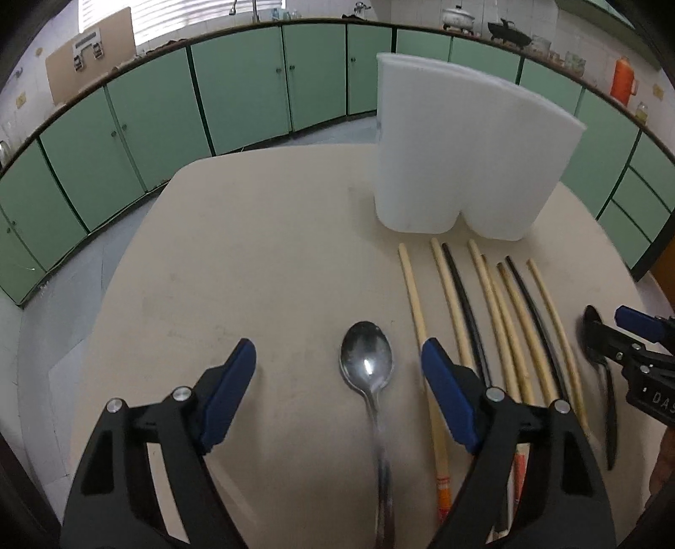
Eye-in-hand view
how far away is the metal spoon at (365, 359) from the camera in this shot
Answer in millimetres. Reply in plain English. The distance from the camera to the metal spoon at (365, 359) is 124 mm.
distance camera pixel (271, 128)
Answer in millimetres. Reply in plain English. The depth at pixel (271, 128) is 1256 mm.
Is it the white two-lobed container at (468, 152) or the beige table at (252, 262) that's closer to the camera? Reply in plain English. Comparing how far the white two-lobed container at (468, 152) and the beige table at (252, 262) are from the camera, the nearer is the white two-lobed container.
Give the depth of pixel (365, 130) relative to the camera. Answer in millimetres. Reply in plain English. From the viewpoint of this photo, pixel (365, 130) is 1470 mm away.
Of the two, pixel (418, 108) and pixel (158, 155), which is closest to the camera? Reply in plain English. Between pixel (418, 108) and pixel (158, 155), the lens is nearest to pixel (418, 108).
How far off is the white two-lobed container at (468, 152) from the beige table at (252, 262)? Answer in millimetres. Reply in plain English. Measured point to point, the beige table at (252, 262) and the white two-lobed container at (468, 152) are 155 mm apart.
